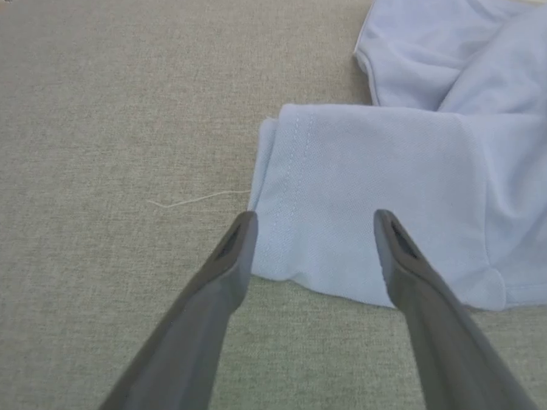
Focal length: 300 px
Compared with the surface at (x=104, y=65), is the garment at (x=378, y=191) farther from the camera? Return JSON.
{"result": false}

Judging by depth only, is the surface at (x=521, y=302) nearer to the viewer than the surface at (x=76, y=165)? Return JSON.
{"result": true}

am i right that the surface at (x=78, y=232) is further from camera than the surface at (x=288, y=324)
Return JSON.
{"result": true}

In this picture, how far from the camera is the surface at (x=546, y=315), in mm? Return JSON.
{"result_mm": 130}

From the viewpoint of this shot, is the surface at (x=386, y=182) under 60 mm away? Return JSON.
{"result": false}

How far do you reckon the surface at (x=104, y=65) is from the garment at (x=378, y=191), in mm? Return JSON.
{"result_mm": 219}

